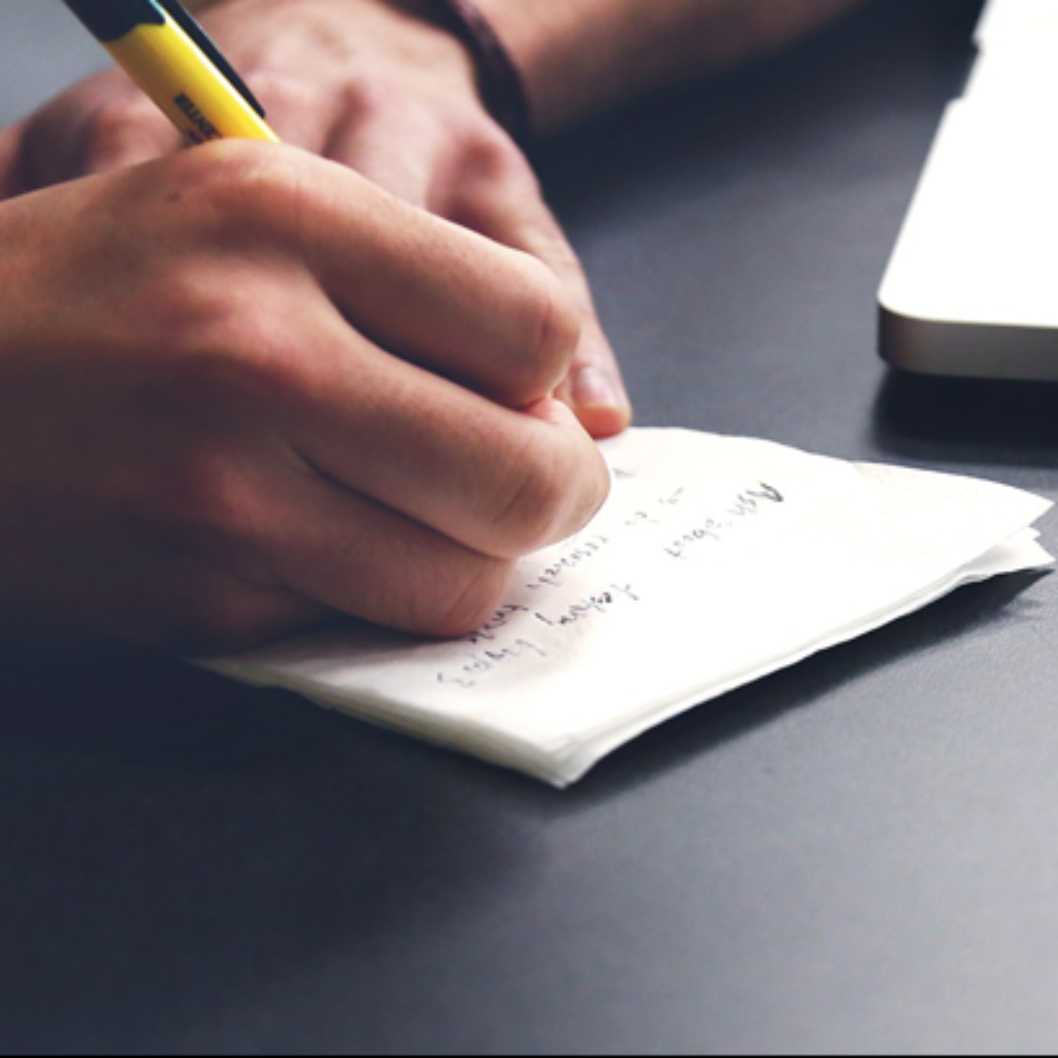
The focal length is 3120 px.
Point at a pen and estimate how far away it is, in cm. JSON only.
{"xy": [153, 40], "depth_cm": 46.1}
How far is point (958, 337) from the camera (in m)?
0.511
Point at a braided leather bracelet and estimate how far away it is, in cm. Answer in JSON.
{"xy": [415, 3], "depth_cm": 63.2}
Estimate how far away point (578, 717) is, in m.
0.423
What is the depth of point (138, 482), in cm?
43.4
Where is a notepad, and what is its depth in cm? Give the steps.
Location: (671, 601)
Opposite edges: (205, 663), (1043, 500)
Apparent size = √((1043 - 205)² + (663 - 500)²) = 854 px
Real size ≈ 12.4 cm
Distance from the camera = focal length · real size / apparent size = 3120 · 12.4 / 854 = 45.3 cm
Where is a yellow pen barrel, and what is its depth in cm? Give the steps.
Location: (184, 84)
Opposite edges: (120, 34), (275, 143)
Apparent size = √((275 - 120)² + (143 - 34)²) = 189 px
Real size ≈ 2.8 cm
Distance from the camera = focal length · real size / apparent size = 3120 · 2.8 / 189 = 46.2 cm
